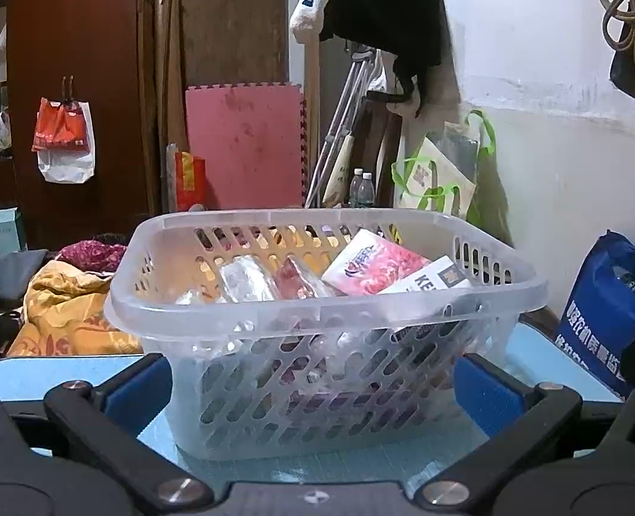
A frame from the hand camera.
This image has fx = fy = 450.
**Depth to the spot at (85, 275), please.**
111 centimeters.

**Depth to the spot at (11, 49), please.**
182 centimeters.

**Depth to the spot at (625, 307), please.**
57 centimeters.

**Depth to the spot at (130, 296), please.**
23 centimeters.

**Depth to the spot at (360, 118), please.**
183 centimeters.

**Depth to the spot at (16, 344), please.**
88 centimeters.

